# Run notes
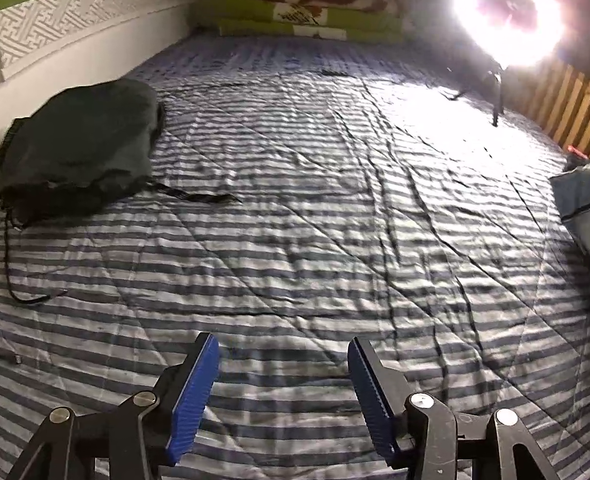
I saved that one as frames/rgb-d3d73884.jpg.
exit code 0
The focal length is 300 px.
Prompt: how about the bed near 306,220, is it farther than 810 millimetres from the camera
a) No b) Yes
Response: a)

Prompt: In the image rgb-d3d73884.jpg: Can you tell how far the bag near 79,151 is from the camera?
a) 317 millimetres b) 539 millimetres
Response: a)

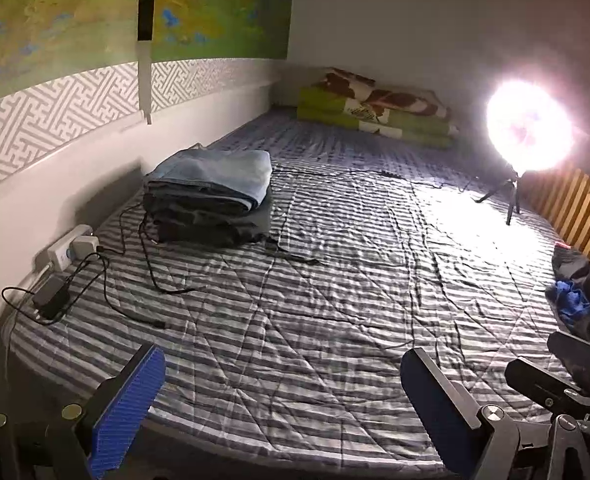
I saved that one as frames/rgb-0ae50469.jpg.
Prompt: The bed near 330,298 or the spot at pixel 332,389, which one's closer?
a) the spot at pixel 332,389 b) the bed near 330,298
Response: a)

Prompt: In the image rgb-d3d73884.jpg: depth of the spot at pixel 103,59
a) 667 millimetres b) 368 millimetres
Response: a)

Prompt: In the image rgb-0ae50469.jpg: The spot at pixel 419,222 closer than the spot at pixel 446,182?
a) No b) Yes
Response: b)

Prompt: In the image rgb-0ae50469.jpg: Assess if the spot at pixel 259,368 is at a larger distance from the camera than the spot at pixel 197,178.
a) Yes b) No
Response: b)

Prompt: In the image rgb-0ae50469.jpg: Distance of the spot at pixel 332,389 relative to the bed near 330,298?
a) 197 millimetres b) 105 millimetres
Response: a)

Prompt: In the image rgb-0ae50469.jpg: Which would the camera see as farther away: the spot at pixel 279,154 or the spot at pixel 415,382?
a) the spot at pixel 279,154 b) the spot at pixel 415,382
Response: a)

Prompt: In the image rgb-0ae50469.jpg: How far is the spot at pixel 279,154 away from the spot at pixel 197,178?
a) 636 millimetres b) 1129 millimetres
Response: a)

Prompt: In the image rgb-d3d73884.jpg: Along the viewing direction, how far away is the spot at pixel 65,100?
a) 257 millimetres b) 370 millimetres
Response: b)

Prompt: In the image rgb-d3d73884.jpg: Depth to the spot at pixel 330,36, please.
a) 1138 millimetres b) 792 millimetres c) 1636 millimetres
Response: a)

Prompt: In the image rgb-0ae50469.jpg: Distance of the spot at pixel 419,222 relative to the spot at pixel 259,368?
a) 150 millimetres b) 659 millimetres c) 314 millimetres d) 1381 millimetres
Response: b)

